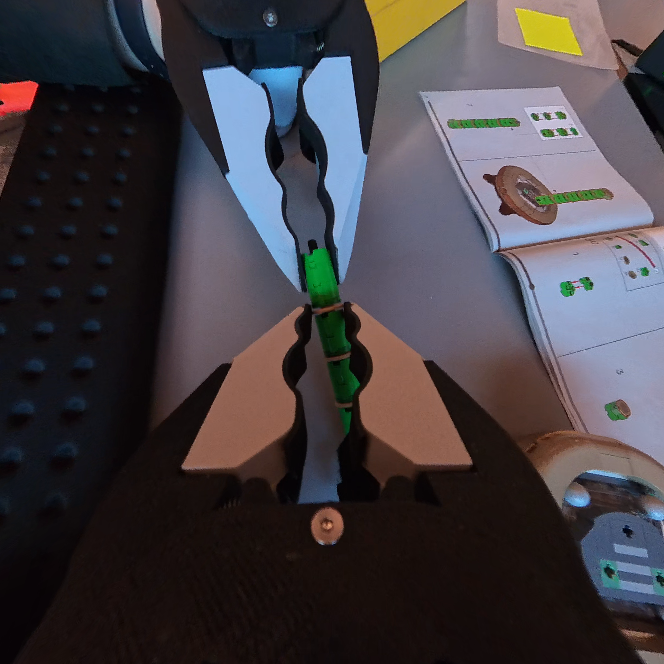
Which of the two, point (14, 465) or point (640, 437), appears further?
point (640, 437)

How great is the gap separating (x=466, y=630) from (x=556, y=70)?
523 mm

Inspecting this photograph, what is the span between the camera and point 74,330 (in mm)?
154

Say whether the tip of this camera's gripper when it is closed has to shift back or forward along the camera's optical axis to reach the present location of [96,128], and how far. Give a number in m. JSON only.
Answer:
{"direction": "forward", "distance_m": 0.046}

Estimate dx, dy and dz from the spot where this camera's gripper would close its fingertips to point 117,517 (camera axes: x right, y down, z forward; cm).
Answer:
(-4.1, 5.0, -9.8)

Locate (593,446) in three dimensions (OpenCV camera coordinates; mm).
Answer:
(128, 56, 137)

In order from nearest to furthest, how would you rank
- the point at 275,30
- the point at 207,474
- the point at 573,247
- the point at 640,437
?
the point at 207,474 < the point at 275,30 < the point at 640,437 < the point at 573,247

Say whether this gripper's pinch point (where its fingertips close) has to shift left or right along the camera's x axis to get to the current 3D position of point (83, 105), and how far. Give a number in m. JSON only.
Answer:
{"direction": "left", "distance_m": 0.181}

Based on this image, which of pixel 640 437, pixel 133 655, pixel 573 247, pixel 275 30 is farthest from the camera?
pixel 573 247

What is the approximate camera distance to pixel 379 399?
8.1 cm

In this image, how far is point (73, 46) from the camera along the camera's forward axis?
7.27 inches

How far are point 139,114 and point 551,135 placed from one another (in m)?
0.385

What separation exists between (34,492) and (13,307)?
10.0 cm

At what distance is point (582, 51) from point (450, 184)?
32.0 cm

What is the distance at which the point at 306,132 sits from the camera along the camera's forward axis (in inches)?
5.52

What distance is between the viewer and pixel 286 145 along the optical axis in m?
0.246

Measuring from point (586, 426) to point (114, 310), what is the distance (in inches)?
12.42

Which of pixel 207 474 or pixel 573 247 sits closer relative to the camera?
pixel 207 474

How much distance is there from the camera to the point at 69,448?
13.6 cm

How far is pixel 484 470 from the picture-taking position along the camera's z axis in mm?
63

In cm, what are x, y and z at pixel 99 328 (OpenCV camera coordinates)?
(-13.0, -0.2, 15.6)

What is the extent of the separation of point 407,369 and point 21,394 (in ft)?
0.623

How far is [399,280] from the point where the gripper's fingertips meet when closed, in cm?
8.7

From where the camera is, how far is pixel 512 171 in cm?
26.8

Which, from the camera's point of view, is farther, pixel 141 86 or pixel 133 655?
pixel 141 86

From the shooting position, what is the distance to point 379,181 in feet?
0.804

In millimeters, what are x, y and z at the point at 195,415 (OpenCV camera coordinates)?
(-37, 23, 76)
